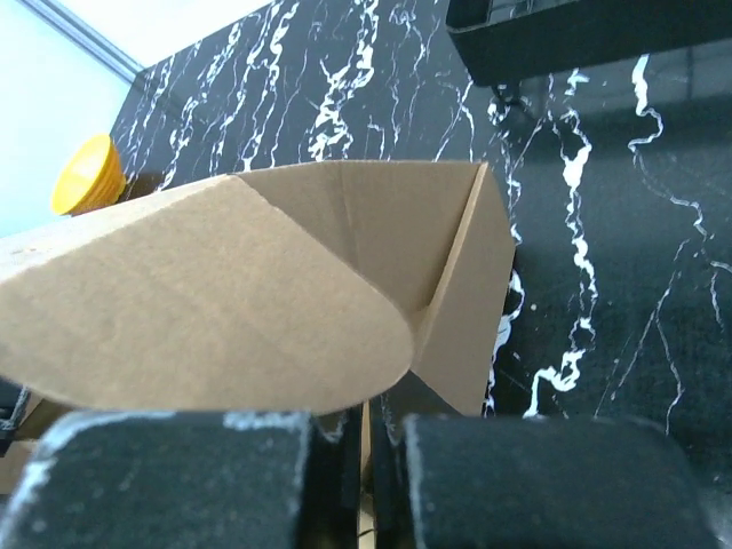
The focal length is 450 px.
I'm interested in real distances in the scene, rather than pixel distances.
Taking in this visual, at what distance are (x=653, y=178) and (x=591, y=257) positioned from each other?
0.055 meters

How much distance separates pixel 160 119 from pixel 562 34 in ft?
1.896

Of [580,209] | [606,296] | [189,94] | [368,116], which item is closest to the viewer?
[606,296]

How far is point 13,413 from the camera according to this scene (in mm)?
250

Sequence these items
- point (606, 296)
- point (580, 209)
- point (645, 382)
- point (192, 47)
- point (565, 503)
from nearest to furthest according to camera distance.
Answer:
point (565, 503)
point (645, 382)
point (606, 296)
point (580, 209)
point (192, 47)

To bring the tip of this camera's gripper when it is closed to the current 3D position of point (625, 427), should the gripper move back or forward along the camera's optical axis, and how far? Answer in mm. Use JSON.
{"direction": "back", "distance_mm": 115}

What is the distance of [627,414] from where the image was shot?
0.683 feet

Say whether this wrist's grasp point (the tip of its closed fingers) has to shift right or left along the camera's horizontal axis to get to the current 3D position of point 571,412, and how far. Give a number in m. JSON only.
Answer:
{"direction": "right", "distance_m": 0.101}

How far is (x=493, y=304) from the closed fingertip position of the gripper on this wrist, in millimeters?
107

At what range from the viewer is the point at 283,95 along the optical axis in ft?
1.591

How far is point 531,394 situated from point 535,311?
4.6 cm

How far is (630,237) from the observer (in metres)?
0.237

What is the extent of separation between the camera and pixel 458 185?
21.6 centimetres

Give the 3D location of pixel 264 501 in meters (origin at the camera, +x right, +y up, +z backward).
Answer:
(-0.007, -0.015, -0.030)

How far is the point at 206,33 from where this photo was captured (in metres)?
0.673

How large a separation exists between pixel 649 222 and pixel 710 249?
0.102ft

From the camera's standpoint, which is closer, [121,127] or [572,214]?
[572,214]

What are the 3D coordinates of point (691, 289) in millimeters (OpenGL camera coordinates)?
(155, -5, -213)

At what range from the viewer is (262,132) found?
479 millimetres

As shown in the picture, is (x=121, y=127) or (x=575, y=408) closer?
(x=575, y=408)

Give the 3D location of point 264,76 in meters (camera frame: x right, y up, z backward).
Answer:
(-0.124, 0.239, -0.524)

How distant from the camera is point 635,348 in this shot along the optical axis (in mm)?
217

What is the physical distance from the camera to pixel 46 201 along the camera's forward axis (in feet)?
2.249

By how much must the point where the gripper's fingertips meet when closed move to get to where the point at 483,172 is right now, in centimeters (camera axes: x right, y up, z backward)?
(5.6, 7.1, -6.6)

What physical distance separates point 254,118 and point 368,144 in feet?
0.616

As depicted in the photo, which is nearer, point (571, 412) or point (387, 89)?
point (571, 412)

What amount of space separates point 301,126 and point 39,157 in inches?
19.71
